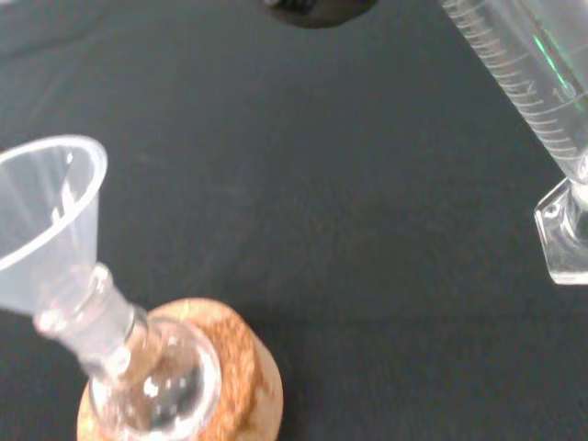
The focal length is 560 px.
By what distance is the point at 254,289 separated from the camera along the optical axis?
27.8 centimetres

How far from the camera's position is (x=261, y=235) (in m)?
0.30

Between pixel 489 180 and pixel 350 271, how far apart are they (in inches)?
3.11

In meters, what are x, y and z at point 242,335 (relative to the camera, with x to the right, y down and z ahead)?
(-0.021, 0.045, 0.218)

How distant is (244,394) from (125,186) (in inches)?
8.50

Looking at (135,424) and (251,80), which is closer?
(135,424)

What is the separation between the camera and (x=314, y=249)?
0.920ft

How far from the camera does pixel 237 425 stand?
0.20 meters

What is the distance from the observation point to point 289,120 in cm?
35.8

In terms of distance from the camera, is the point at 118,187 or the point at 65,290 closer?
the point at 65,290

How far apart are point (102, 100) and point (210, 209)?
201 mm

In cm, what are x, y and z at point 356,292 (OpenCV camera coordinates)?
(2.7, 3.2, 25.4)

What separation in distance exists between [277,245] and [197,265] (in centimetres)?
4.7

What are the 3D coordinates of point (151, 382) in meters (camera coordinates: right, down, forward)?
(-0.052, 0.058, 0.202)

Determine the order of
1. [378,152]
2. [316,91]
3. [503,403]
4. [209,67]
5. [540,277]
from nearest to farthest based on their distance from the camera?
[503,403], [540,277], [378,152], [316,91], [209,67]

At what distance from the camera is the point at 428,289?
0.793ft

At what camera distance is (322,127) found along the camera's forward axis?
341 millimetres

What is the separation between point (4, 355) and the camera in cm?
31.3

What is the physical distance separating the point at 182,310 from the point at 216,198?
0.11 metres

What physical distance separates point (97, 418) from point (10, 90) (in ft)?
1.48

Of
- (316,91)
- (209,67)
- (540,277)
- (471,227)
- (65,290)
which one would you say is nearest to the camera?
(65,290)

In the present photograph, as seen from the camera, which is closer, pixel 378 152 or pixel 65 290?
pixel 65 290

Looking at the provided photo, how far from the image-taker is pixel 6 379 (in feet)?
0.98
